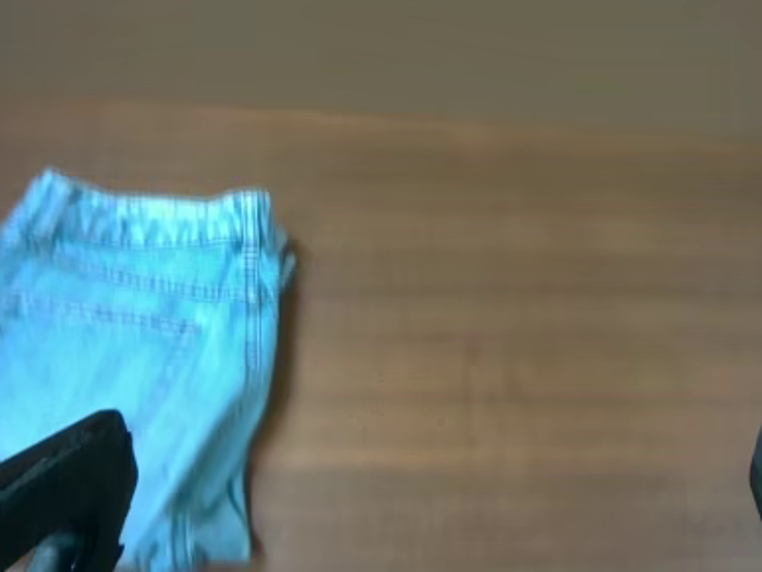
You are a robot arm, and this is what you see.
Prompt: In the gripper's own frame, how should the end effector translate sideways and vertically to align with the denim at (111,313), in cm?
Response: Left by 23.2 centimeters and down by 18.1 centimeters

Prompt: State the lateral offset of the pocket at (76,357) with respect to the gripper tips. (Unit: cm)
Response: Left by 24.3 centimeters

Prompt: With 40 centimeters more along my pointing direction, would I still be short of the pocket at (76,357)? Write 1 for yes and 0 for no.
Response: 0

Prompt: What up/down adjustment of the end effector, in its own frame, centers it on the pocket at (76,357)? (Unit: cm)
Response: Down by 19.2 centimeters

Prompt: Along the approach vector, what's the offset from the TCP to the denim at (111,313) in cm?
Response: 29.5 centimeters

